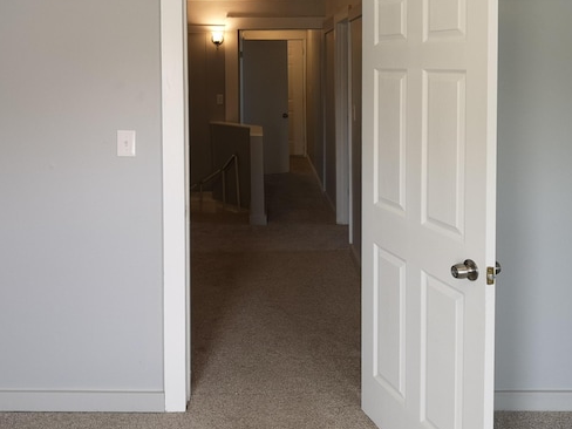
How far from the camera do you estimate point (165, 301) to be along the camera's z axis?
424 cm

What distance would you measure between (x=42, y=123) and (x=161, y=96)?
528mm

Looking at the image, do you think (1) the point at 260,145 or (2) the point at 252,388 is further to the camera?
(1) the point at 260,145

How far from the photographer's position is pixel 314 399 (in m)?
4.45

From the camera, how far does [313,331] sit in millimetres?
5594

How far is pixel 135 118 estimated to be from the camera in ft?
13.6

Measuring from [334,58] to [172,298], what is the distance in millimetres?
5578

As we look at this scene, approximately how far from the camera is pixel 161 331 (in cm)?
427

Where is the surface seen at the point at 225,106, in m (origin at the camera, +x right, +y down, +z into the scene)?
(-0.74, -1.33, 11.83)

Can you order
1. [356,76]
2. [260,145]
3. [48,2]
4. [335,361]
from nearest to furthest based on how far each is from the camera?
[48,2]
[335,361]
[356,76]
[260,145]

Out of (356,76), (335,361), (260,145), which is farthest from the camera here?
(260,145)

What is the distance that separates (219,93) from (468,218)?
8.86 metres

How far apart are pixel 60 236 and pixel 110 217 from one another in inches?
9.4

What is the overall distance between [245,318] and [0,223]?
2.06 m

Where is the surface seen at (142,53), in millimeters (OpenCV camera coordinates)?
(-613, -688, 4099)

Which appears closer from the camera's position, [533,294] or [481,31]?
[481,31]

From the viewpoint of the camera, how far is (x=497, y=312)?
427cm

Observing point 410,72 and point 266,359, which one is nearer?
point 410,72

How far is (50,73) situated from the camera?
13.5ft

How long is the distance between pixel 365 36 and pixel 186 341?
1.55 metres

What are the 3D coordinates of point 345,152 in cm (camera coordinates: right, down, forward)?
(56, -58, 912)

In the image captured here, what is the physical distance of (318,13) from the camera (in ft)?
35.9

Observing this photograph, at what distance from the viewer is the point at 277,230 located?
29.5 feet
